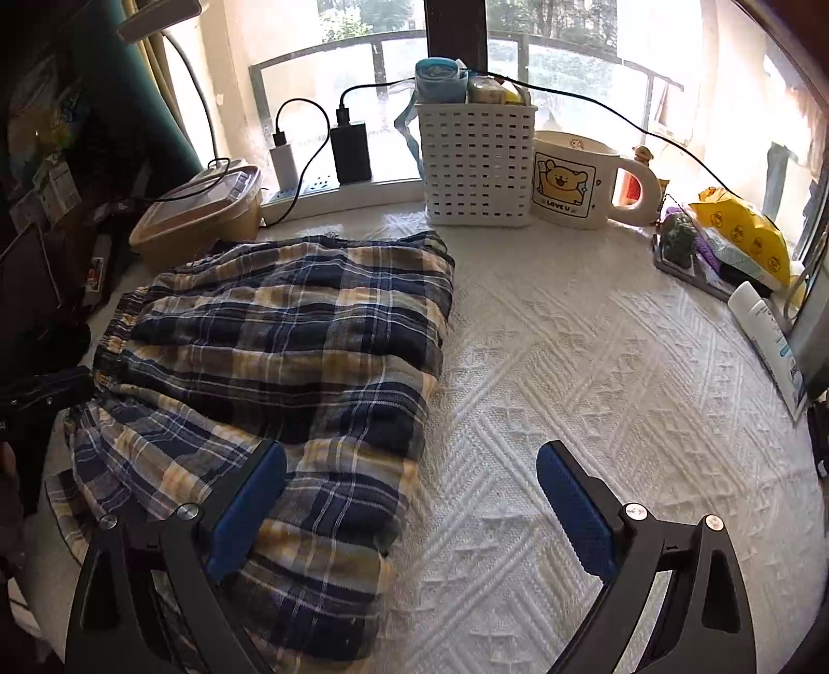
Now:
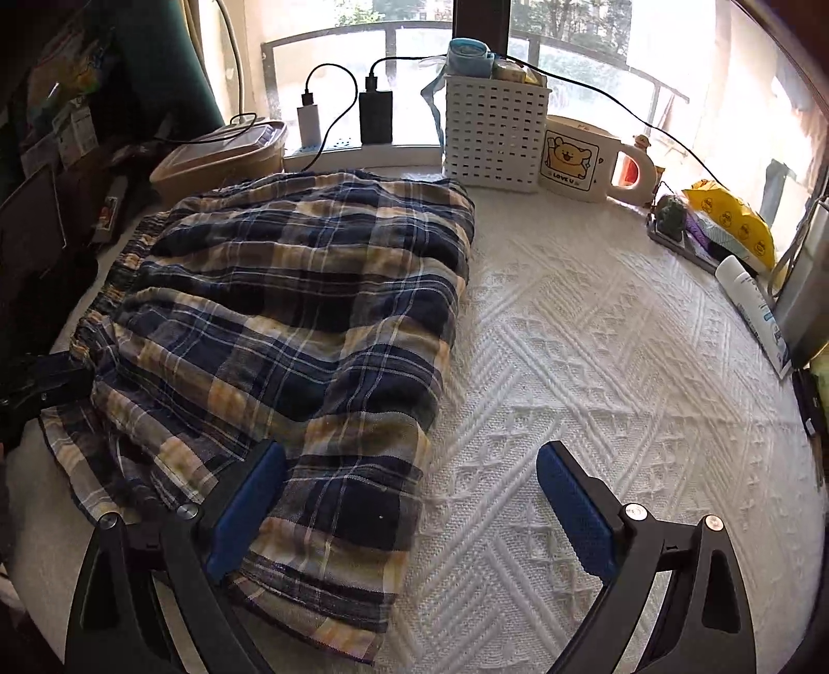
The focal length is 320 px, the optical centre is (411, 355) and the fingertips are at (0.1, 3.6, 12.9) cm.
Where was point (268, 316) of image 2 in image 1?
[235, 426]
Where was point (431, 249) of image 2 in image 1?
[392, 347]
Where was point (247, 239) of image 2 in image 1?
[208, 342]
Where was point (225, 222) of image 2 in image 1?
[189, 315]
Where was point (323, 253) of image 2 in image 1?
[279, 361]
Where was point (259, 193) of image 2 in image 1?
[225, 270]
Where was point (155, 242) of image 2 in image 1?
[135, 324]
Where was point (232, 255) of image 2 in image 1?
[196, 360]
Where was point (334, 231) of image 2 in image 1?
[292, 328]
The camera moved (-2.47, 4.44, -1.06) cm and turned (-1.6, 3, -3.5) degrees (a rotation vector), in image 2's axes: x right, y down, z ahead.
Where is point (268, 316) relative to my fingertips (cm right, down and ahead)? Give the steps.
Same point in image 1: (235, 426)
Lens distortion: too large to triangulate
Depth by eye ≈ 13.8 cm
Right of the camera ≈ -6.7 cm
Down from the camera ≈ -1.8 cm
Offset = (right, down, depth) - fingertips = (-6.7, -1.8, 13.8) - (0.1, 3.6, 12.9) = (-6.8, -5.4, 0.9) cm
Between the fingers? no
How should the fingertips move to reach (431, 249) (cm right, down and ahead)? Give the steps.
Same point in image 1: (392, 347)
Lens distortion: small
With the camera's turn undone = (392, 347) rotated by (1.6, -3, 3.5) degrees = (376, 336)
Disparity in y = 336 - 249 = 87 px
Pixels from centre = 336 - 355 = -19 px
Depth = (focal length · move down - pixels from centre · move ahead) / disparity = (320 · 4.44 - (-19) · (-1.06)) / 87 = (1420.8 - 20.14) / 87 = 1400.66 / 87 = 16.1 cm
Right of the camera ≈ 1.1 cm
Down from the camera ≈ -5.6 cm
Offset = (right, down, depth) - fingertips = (1.1, -5.6, 16.1) - (0.1, 3.6, 12.9) = (1.0, -9.2, 3.2) cm
Between the fingers? no
